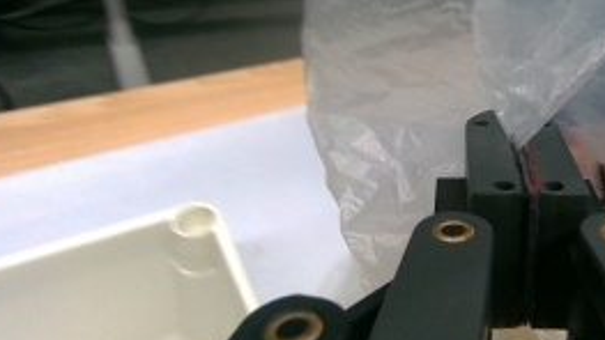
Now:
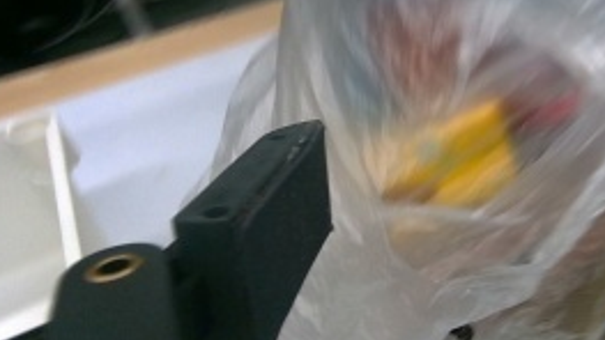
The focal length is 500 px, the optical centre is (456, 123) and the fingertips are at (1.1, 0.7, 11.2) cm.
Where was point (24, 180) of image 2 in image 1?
[166, 267]
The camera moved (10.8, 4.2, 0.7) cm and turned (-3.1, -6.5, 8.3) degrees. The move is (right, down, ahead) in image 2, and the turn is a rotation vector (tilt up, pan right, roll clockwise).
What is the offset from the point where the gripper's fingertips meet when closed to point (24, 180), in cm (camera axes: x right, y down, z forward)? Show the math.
In image 1: (166, 267)
Lens distortion: small
Corrected for the turn = (166, 267) rotated by (3.1, 6.5, -8.3) degrees = (261, 265)
Shift in x = 261 − 24 = 237 px
Pixels from centre = 261 − 456 = -195 px
Depth = (focal length × move right − pixels from centre × move ahead) / shift = (500 × 10.8 − (-195) × 0.7) / 237 = (5400 − (-136.5)) / 237 = 5536.5 / 237 = 23.4 cm
Right of the camera ≈ -20.5 cm
Down from the camera ≈ 2.7 cm
From the fingertips = (right, down, depth) − fingertips = (-20.5, 2.7, 23.4) − (1.1, 0.7, 11.2) = (-21.6, 2.0, 12.2) cm
Is that point where the fingertips would close? no
